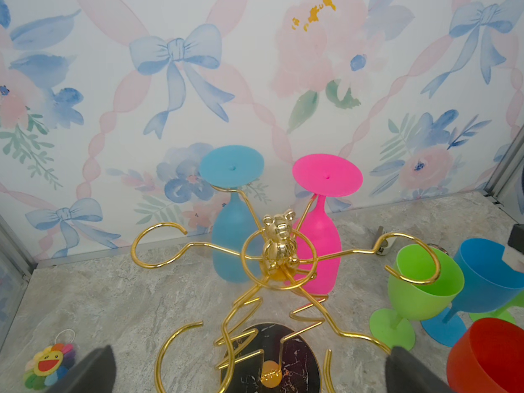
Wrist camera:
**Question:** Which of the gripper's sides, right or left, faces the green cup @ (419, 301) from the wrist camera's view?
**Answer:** right

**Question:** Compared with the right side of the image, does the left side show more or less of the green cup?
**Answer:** less

